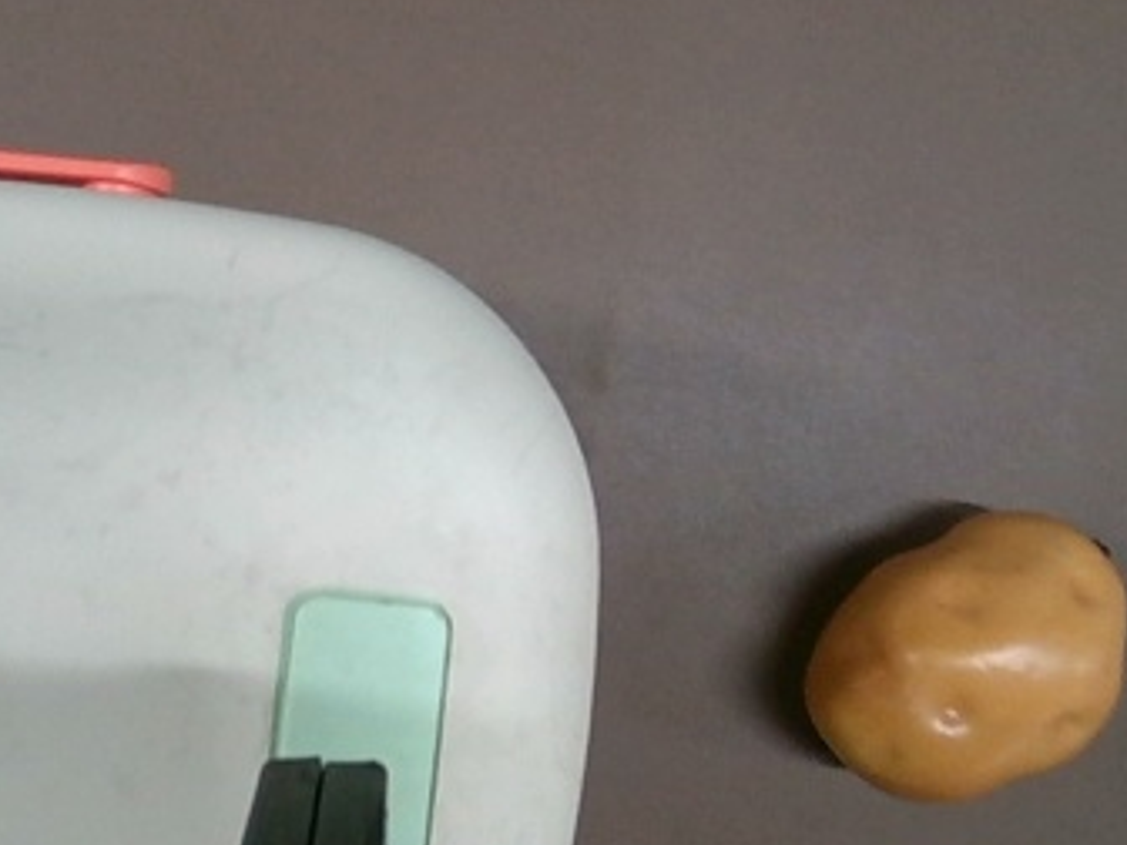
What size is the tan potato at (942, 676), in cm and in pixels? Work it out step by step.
Physical size ≈ 8.8 cm
Endpoints: (822, 737), (1122, 587)
Size in pixels = sqrt((1122 - 822)^2 + (737 - 587)^2) = 335 px
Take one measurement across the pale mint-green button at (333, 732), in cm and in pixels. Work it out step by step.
Physical size ≈ 2.5 cm
Endpoints: (277, 727), (437, 744)
Size in pixels = sqrt((437 - 277)^2 + (744 - 727)^2) = 161 px
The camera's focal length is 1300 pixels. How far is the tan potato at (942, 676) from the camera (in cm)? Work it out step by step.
Distance from the camera = focal length * physical size / size in pixels = 1300 * 8.8 / 335 = 34.1 cm
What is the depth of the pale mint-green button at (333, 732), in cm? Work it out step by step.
Distance from the camera = focal length * physical size / size in pixels = 1300 * 2.5 / 161 = 20.2 cm
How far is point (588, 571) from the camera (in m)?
0.214
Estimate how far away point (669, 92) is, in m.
0.388
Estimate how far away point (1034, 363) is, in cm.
38.8
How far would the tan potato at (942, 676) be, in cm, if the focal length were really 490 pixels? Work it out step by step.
Distance from the camera = focal length * physical size / size in pixels = 490 * 8.8 / 335 = 12.9 cm
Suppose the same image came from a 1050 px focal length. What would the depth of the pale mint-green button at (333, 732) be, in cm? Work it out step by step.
Distance from the camera = focal length * physical size / size in pixels = 1050 * 2.5 / 161 = 16.3 cm
